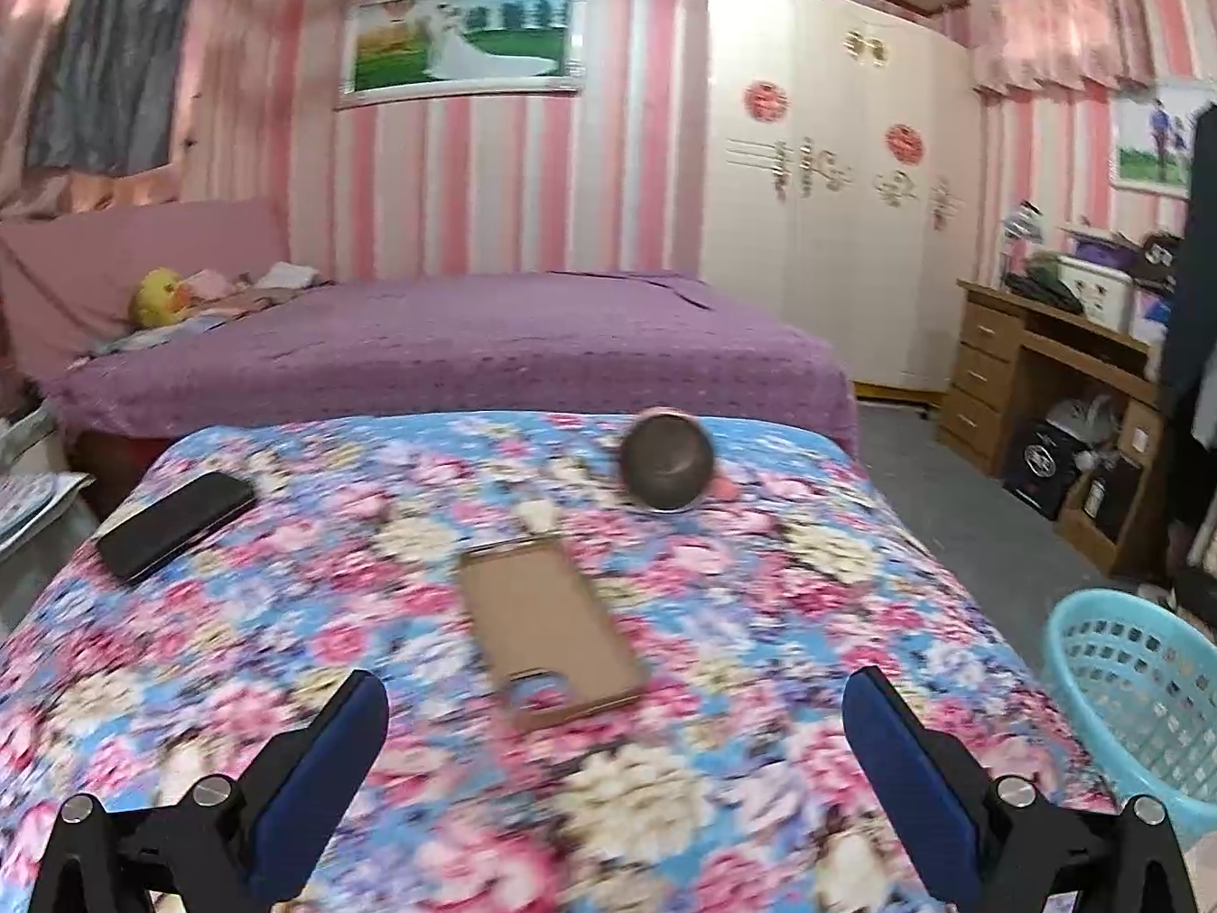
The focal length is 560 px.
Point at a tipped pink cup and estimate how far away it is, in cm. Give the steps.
Position in the image: (667, 470)
Endpoints: (616, 460), (716, 460)
Apparent size = 716 - 616 = 100 px
Physical size ≈ 7.7 cm
Depth = focal length * physical size / apparent size = 560 * 7.7 / 100 = 43.1 cm
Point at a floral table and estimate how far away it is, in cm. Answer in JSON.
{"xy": [432, 849], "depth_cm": 18.2}
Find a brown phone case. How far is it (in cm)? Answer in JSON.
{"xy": [550, 632], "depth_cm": 30.0}
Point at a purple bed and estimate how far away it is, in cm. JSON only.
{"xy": [450, 352], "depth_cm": 103.9}
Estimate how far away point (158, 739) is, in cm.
19.4
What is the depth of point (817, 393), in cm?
111.6
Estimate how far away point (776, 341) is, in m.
1.136
